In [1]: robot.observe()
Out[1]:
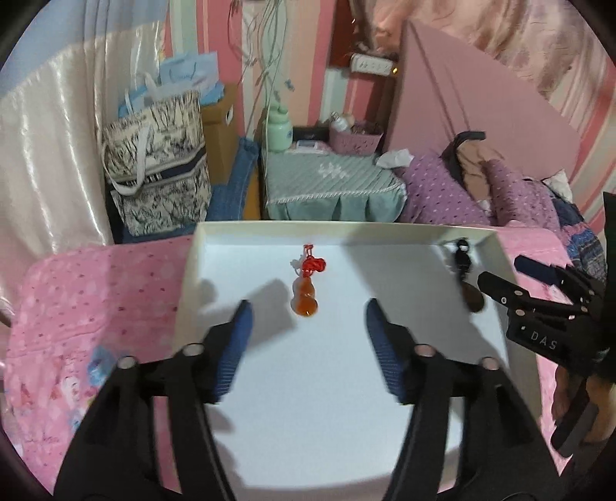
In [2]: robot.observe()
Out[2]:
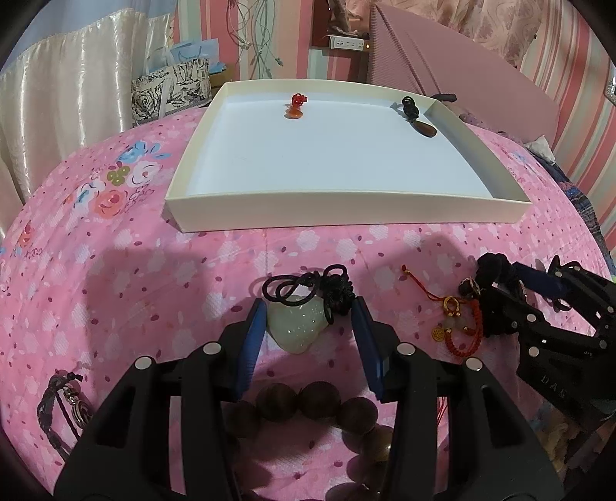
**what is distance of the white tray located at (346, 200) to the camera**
Roughly 143 mm.

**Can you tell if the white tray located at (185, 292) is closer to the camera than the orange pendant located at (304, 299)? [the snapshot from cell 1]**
yes

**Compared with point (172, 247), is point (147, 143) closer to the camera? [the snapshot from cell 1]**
no

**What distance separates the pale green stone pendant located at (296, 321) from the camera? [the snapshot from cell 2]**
Approximately 119 mm.

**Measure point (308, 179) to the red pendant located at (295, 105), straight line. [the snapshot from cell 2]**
~141 mm

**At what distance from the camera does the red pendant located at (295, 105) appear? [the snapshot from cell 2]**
I'd estimate 262 mm.

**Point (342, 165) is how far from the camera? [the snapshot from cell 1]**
The depth is 797 mm.

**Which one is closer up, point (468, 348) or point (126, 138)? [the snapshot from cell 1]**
Point (468, 348).

